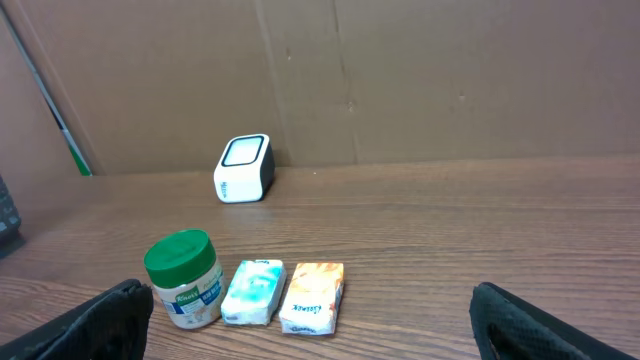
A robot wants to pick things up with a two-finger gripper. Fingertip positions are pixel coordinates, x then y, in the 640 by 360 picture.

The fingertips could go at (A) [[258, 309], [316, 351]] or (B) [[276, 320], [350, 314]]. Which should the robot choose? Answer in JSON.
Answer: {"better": "B", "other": "slips"}

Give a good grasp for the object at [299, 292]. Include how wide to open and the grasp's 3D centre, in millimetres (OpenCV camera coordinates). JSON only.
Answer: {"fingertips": [[277, 333], [355, 290]], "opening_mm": 89, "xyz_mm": [1, 132, 323]}

